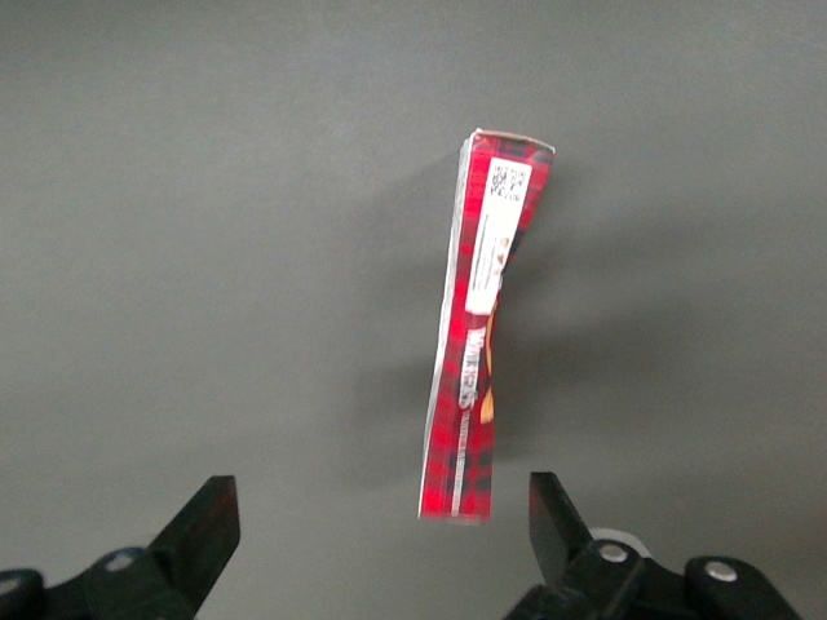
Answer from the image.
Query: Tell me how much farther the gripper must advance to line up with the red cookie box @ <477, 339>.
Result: 9.1 centimeters
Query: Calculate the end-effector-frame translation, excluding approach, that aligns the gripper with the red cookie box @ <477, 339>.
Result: 4.2 centimeters right; 2.7 centimeters up
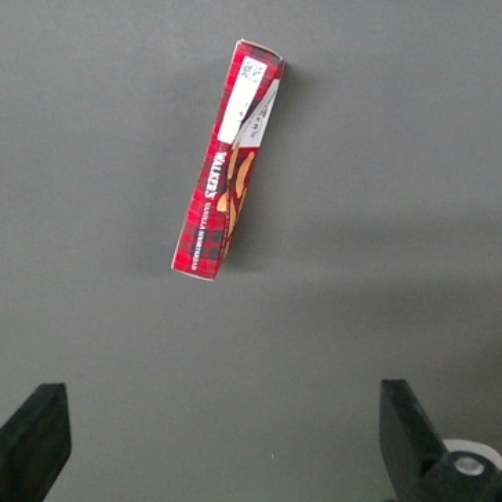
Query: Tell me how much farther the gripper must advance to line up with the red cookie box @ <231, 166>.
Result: 32.0 centimeters
